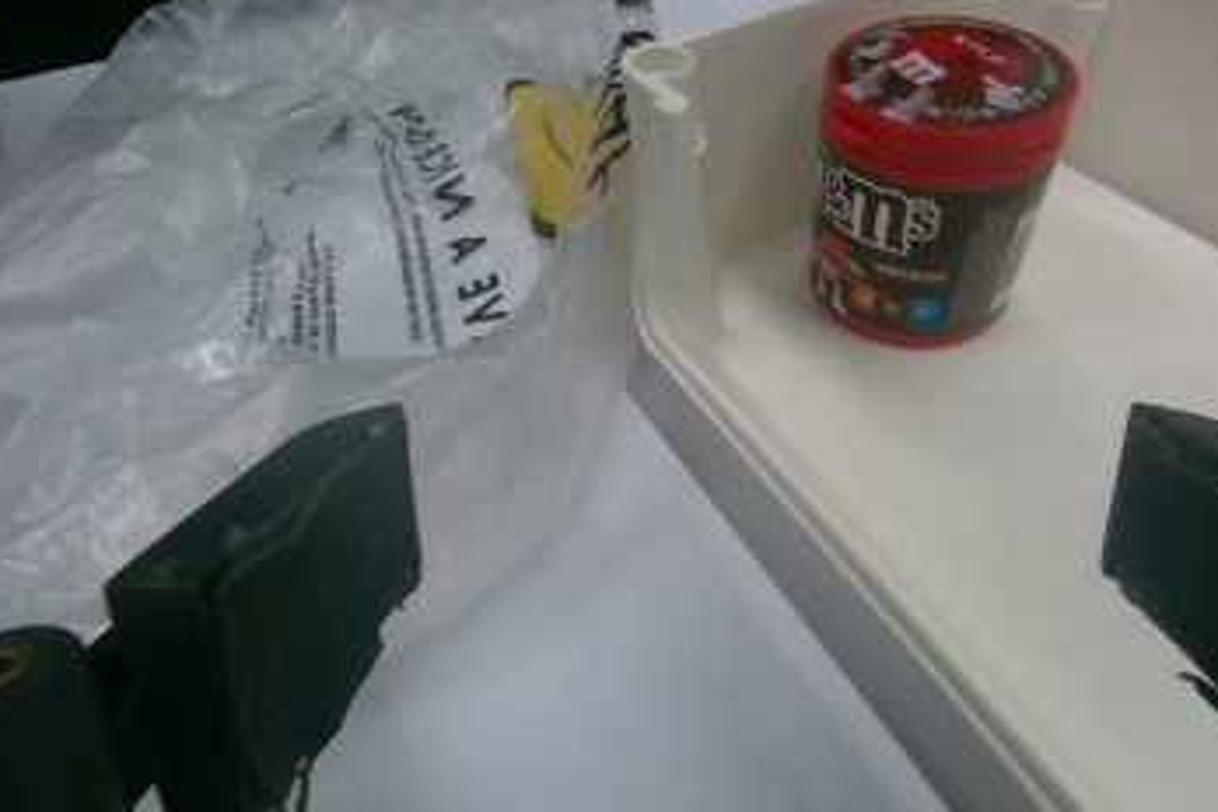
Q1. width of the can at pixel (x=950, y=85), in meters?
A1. Around 0.059 meters

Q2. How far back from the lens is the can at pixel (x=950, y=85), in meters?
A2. Around 0.187 meters

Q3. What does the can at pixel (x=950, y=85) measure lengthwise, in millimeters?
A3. Around 90 millimeters

